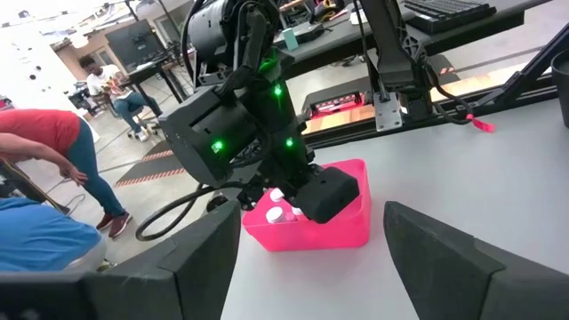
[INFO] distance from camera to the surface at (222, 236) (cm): 8.4
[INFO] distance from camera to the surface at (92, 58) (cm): 448.1
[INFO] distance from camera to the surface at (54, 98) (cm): 422.1
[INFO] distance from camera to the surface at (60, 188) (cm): 375.0
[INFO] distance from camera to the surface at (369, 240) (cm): 40.1
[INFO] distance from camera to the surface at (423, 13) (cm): 84.0
